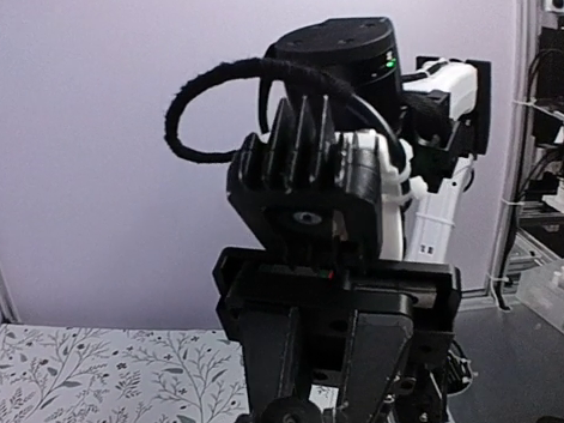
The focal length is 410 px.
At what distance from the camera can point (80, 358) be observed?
60.0cm

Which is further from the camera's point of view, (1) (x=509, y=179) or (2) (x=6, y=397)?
(1) (x=509, y=179)

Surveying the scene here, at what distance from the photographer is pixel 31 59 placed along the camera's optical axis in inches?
22.55

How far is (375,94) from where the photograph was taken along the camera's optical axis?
0.574ft

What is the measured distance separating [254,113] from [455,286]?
1.698ft

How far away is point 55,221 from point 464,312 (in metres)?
0.772

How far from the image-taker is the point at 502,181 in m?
0.668

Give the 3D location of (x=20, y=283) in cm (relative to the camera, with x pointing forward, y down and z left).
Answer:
(71.2, 14.3, 53.6)

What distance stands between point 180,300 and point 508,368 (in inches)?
22.84

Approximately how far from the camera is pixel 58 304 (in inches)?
28.67

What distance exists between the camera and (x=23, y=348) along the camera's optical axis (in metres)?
0.614

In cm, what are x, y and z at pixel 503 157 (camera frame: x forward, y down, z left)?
(65.4, -9.9, -39.6)

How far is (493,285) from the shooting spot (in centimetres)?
72.6

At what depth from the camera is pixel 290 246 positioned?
0.118 m

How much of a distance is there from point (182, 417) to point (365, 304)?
0.460 metres

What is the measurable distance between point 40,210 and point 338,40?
681mm

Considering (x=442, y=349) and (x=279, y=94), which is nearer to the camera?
(x=442, y=349)

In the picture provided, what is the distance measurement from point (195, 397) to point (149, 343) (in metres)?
0.160

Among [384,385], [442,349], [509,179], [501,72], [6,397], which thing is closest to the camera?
[384,385]

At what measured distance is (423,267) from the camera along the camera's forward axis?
5.91 inches

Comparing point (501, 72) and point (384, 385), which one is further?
point (501, 72)

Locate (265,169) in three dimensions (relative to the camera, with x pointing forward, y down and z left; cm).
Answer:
(8.7, -0.9, 0.4)

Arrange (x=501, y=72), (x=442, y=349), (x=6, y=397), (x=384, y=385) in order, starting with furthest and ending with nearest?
(x=501, y=72) > (x=6, y=397) > (x=442, y=349) > (x=384, y=385)
